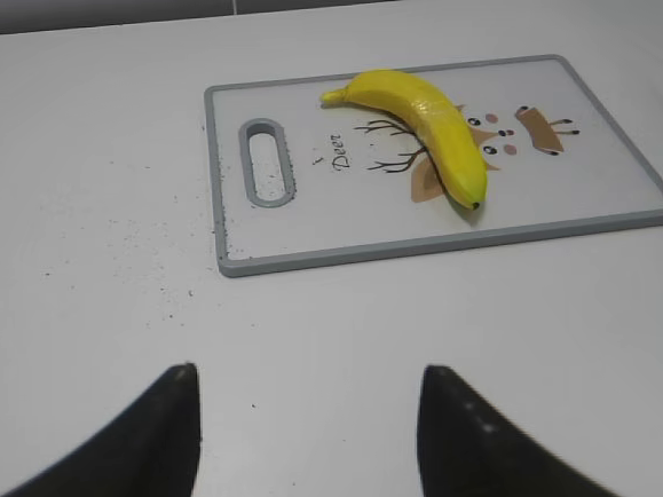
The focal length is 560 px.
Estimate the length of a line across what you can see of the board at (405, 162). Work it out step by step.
True size ~ 35.5 cm
Endpoints: (210, 182), (631, 141)
Size in pixels = sqrt((631 - 210)**2 + (182 - 141)**2) = 423 px
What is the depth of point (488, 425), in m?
0.092
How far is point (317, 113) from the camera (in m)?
0.518
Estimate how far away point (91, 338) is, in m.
0.382
